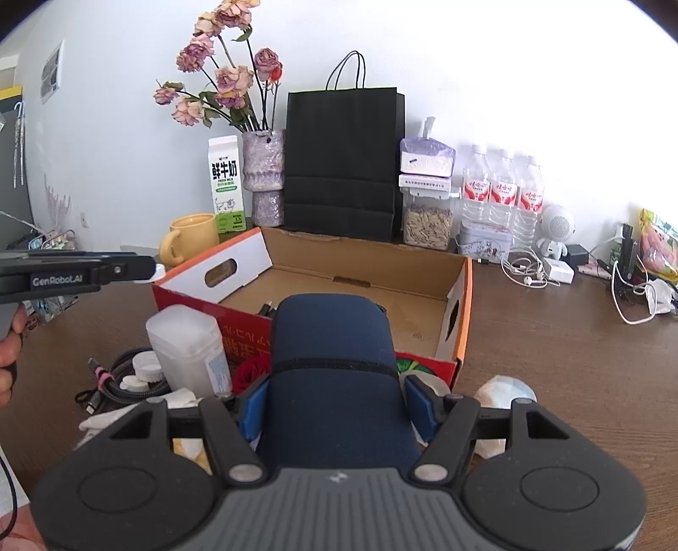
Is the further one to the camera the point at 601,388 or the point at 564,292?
the point at 564,292

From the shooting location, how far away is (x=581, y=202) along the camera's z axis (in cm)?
53.8

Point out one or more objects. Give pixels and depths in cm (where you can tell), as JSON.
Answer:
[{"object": "navy blue pouch", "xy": [333, 352], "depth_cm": 13.3}, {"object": "coiled braided cable", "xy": [115, 377]}, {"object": "frosted plastic container", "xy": [187, 343], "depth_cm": 21.1}]

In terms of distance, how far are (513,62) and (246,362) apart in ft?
2.485

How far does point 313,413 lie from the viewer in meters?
0.110

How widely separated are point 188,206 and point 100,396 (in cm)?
85.8

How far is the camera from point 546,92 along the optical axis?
45.4 centimetres

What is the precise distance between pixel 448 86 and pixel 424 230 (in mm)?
342

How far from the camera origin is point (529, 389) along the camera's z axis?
20.9cm

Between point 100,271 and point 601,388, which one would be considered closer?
point 100,271

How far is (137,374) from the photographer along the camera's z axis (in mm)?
266

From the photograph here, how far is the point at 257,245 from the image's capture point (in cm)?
48.7

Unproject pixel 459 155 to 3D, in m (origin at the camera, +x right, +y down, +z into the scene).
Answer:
(0.261, -0.330, 0.602)

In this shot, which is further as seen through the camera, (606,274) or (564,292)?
(606,274)

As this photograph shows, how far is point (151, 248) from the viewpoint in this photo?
1.103 meters

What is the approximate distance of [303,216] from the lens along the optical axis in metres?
0.697

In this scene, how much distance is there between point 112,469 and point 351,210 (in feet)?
2.125

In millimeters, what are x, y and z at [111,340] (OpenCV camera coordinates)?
(-303, 46, 336)
